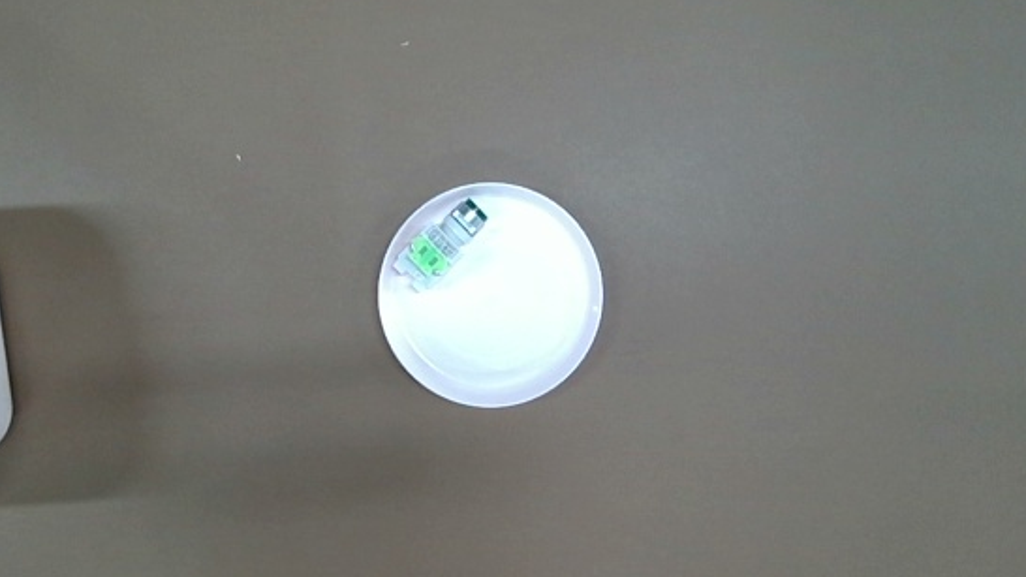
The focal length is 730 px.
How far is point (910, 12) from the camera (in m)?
0.582
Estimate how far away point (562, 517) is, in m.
0.635
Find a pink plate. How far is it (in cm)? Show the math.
Pixel: (521, 339)
Opposite edges: (378, 296), (604, 296)
Size in pixels = 604 - 378 = 226 px
Real size ≈ 18.6 cm
Distance = focal length × real size / size in pixels = 730 × 18.6 / 226 = 60.1 cm
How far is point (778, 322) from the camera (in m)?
0.612
